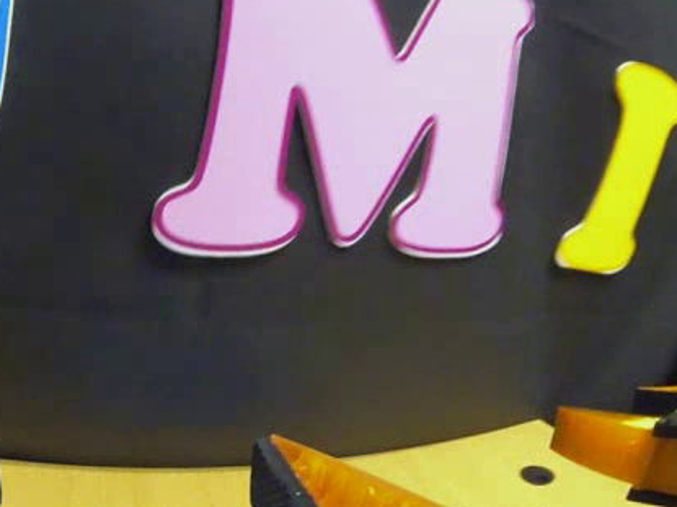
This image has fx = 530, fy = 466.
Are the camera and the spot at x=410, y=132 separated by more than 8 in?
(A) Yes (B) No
A
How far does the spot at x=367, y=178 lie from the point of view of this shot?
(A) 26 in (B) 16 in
B
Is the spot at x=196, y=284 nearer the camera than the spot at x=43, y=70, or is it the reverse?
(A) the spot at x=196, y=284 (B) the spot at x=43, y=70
B
